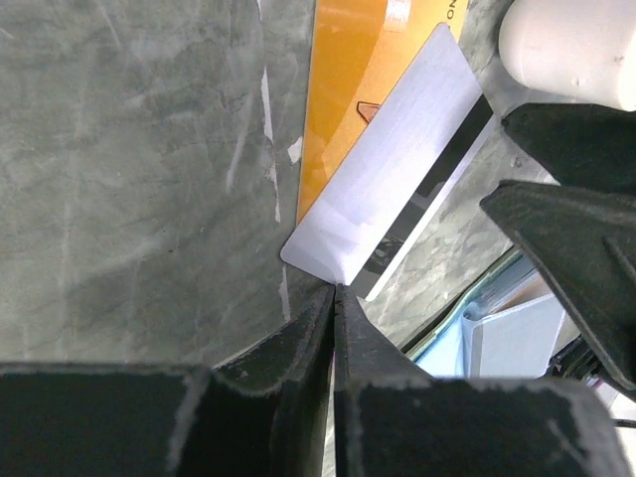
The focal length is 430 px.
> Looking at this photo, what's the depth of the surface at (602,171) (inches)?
Around 6.2 in.
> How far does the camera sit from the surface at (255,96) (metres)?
I'd say 0.104 m.
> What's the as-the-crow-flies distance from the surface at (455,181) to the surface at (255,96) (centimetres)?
That's roughly 9.2 cm.
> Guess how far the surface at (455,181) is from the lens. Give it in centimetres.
Around 16.4 cm.
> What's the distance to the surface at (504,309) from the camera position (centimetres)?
About 20.8 cm.
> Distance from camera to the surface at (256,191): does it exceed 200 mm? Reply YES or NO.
NO
